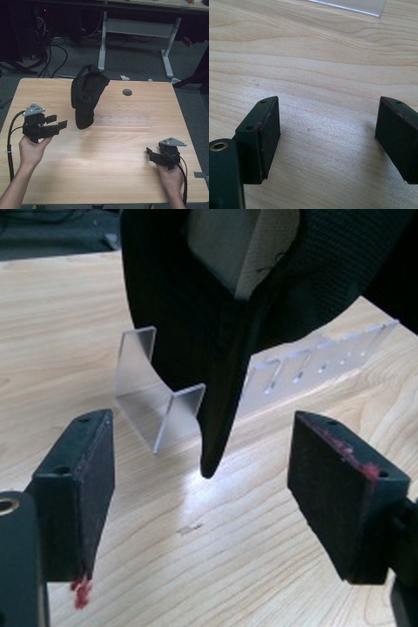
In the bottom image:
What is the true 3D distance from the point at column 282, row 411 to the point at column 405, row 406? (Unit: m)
0.161 metres
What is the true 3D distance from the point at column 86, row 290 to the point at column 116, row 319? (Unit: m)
0.058 metres
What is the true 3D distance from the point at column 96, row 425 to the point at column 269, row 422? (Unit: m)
0.276 metres
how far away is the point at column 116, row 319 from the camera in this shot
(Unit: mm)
383 millimetres
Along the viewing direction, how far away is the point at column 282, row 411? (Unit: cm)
37.0 centimetres
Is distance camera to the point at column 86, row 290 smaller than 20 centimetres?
nope
